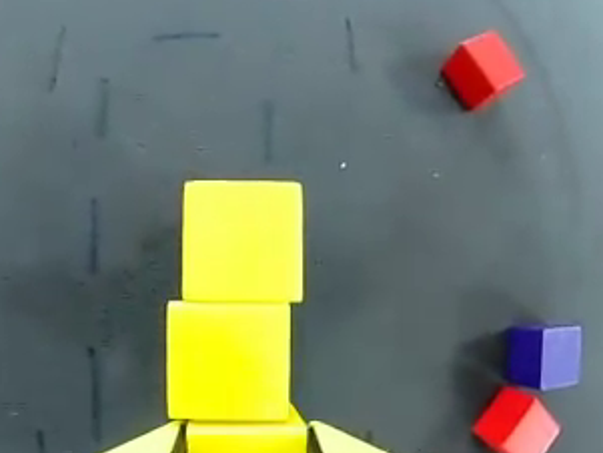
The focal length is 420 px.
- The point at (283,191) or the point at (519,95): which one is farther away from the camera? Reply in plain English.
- The point at (519,95) is the farther one.
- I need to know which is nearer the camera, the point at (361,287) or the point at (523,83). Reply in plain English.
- The point at (361,287) is nearer the lens.
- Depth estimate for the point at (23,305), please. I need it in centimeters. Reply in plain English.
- 17.0 cm, roughly.
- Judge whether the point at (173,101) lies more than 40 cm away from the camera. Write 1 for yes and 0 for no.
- 0
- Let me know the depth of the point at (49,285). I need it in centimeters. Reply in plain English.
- That's 17.4 cm.
